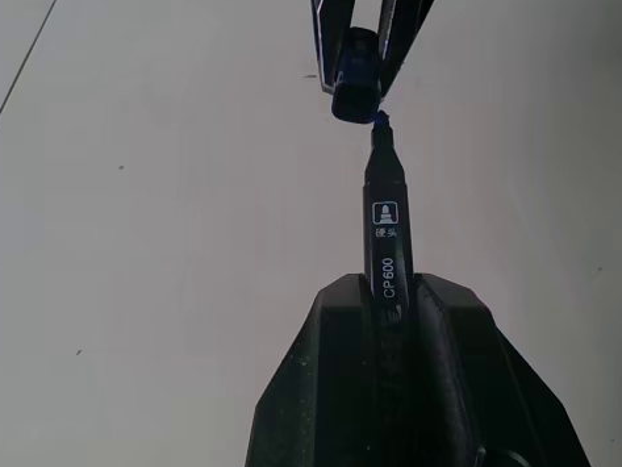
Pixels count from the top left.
Between pixel 16,344 and pixel 470,363, what's the distance in inches? 6.5
Between pixel 158,437 and pixel 145,461, what's the distance in inches? 0.3
Between pixel 46,434 and pixel 403,305, what's the distance in inches? 5.0
How far into the scene is pixel 403,305, counting from the camera in inches? 3.4
Determine whether pixel 158,437 or pixel 16,344 is closer to the camera. pixel 158,437
Report the depth value at pixel 46,434. In inches, please. 6.1
Is the camera more than 10 inches away from pixel 145,461? True or false? false
Camera-to-pixel 470,363 range in inches? 2.5
